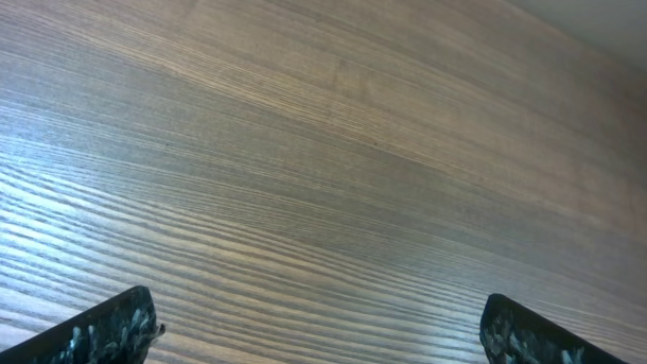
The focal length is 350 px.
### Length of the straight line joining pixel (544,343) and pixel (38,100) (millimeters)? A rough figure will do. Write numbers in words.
Three hundred forty-two millimetres.

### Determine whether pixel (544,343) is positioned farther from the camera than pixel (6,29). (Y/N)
N.

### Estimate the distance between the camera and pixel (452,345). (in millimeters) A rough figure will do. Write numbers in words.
Three hundred thirteen millimetres.

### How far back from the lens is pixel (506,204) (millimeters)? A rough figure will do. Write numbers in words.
Four hundred five millimetres.

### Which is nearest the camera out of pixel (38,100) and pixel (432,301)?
Pixel (38,100).

